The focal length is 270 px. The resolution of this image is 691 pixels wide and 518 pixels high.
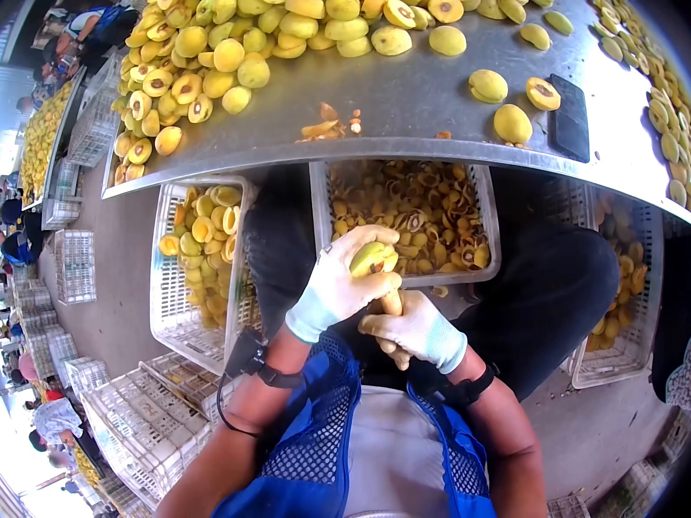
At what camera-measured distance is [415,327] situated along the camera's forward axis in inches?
11.43

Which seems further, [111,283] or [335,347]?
[111,283]

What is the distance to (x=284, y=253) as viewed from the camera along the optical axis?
1.583 ft

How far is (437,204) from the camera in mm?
546

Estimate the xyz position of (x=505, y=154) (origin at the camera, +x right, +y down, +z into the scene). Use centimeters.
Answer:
(20.3, -13.2, 27.1)

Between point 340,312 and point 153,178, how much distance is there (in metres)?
0.48

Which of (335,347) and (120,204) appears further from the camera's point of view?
(120,204)

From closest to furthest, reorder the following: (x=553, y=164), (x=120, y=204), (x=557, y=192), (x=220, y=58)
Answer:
1. (x=553, y=164)
2. (x=220, y=58)
3. (x=557, y=192)
4. (x=120, y=204)

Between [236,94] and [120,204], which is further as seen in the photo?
[120,204]

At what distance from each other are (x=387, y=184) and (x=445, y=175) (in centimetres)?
13.7

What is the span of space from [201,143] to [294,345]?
1.448 ft

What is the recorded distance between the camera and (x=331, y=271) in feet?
0.94

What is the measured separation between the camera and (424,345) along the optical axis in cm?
28.5

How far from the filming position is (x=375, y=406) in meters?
0.30

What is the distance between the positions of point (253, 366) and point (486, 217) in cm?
46.8

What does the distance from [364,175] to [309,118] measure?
0.757 feet

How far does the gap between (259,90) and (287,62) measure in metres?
0.08

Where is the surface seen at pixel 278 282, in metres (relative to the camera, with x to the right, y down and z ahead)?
(-0.124, 0.043, 0.483)

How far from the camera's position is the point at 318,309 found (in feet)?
0.95

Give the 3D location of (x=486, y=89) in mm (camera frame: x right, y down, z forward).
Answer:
(220, -257, 298)

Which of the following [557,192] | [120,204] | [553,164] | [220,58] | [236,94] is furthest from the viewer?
[120,204]

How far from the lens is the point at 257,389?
1.010 feet

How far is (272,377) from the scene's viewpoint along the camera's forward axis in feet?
1.02
